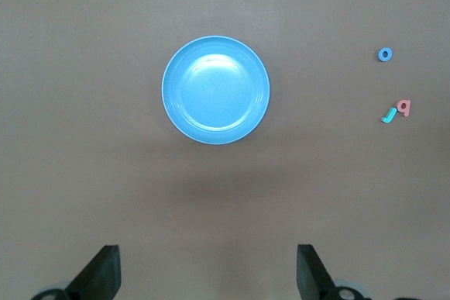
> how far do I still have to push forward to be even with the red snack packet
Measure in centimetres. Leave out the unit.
not visible
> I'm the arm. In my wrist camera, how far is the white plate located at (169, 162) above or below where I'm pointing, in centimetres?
no white plate in view
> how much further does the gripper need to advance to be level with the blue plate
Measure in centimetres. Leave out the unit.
41.4
